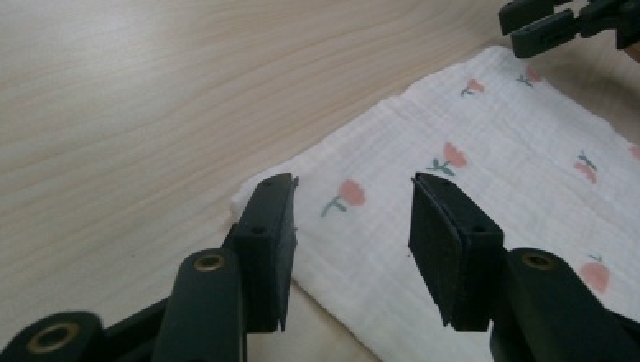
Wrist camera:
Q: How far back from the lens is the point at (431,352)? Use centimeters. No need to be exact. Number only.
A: 14
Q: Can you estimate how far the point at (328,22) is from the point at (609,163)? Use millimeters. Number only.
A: 227
